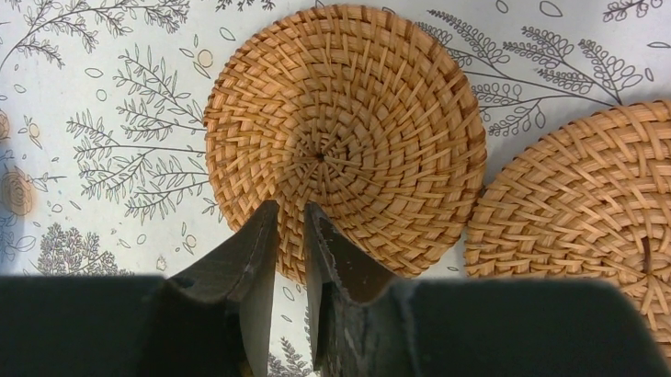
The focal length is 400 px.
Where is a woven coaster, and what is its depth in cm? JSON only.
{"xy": [344, 124], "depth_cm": 14.1}
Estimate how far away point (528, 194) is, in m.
0.125
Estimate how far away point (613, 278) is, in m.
0.119
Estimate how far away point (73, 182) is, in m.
0.208
